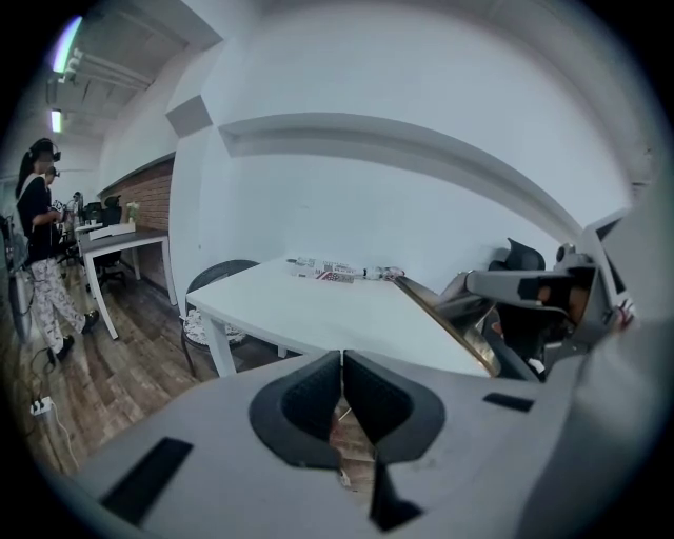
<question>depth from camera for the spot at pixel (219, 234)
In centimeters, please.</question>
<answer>90.2cm</answer>
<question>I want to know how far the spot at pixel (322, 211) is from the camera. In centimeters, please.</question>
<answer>80.7cm</answer>
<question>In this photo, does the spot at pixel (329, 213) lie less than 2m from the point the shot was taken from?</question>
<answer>yes</answer>
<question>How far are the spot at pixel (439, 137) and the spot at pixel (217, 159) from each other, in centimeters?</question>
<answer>120.4cm</answer>
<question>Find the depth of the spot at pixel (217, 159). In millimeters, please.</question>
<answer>708mm</answer>
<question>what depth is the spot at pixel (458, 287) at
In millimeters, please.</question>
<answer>162mm</answer>
